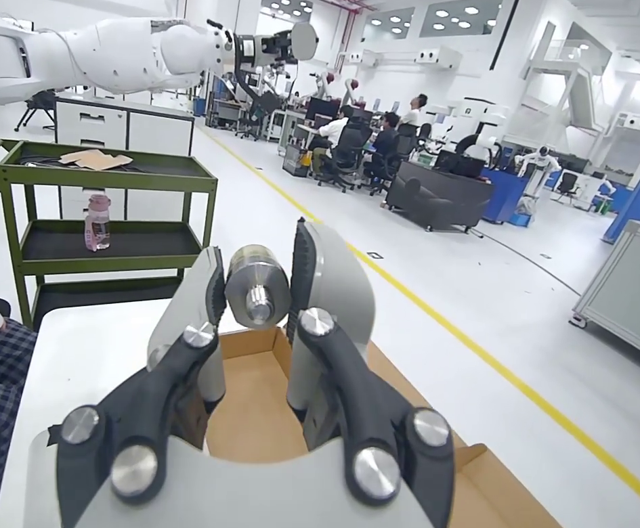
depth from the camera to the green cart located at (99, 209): 1.10 m
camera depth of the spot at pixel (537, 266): 3.51 m
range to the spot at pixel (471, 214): 3.84 m
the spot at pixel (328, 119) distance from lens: 4.49 m
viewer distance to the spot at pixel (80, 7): 4.97 m
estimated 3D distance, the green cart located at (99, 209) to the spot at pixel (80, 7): 6.99 m
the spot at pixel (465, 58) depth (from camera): 5.18 m
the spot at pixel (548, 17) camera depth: 4.35 m
